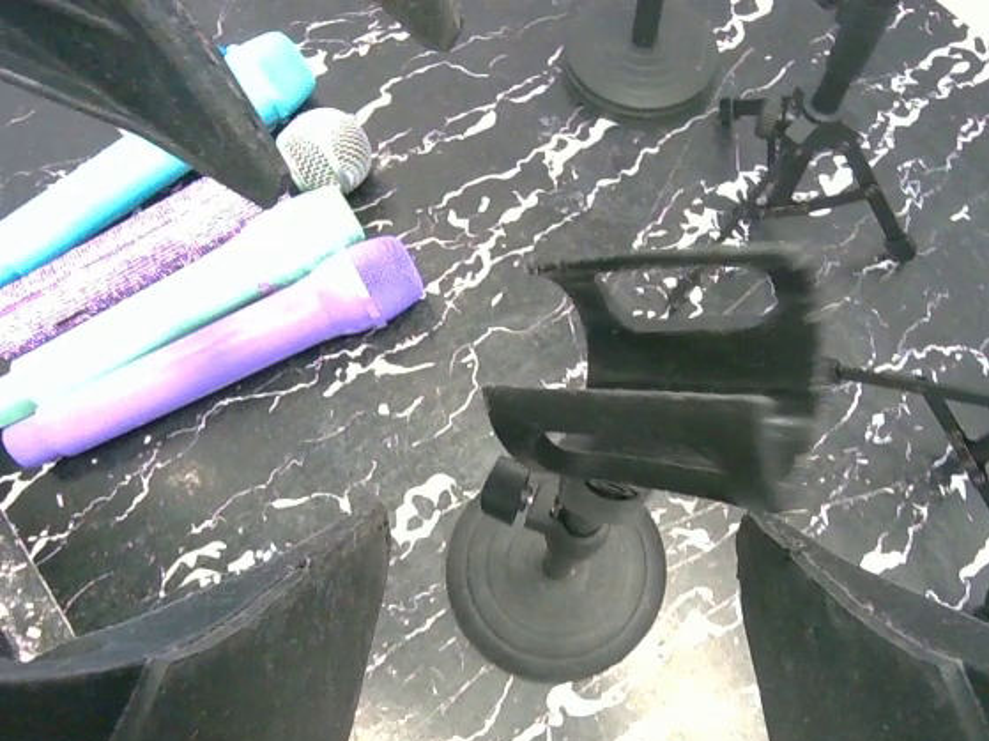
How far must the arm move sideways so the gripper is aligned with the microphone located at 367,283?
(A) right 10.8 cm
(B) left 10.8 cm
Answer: (B) left 10.8 cm
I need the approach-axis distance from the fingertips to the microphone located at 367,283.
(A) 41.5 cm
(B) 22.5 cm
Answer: (B) 22.5 cm
